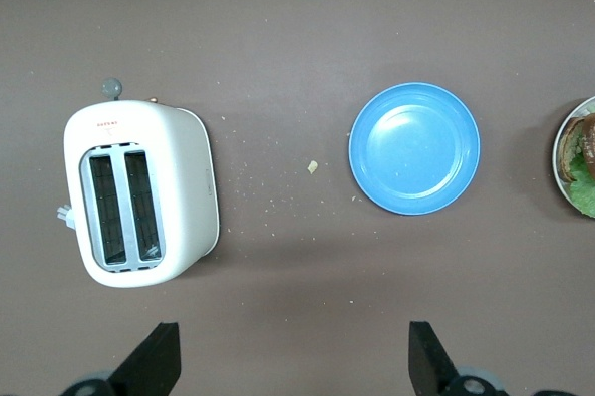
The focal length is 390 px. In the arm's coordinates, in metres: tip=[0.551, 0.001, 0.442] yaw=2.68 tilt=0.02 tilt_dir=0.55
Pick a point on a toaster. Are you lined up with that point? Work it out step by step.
Toaster: pixel (141, 214)
Spot straight below the gripper: (317, 191)
Error right in the picture: about -0.206 m
Error up in the picture: about -0.003 m
Picture right, in the arm's axes = (cos(yaw), sin(yaw)) = (cos(2.68), sin(2.68)) = (-0.895, 0.445)
Picture up, in the arm's axes = (-sin(yaw), cos(yaw)) = (-0.445, -0.895)
Move = error right * picture right + error up * picture up = -0.206 * (-0.895, 0.445) + (-0.003) * (-0.445, -0.895) = (0.186, -0.089) m
New position = tip + move = (0.551, 0.001) + (0.186, -0.089) = (0.737, -0.088) m
Distance to move = sqrt(0.186^2 + (-0.089)^2) = 0.206 m
Lined up (within 0.02 m)? 0.206 >= 0.02, so no
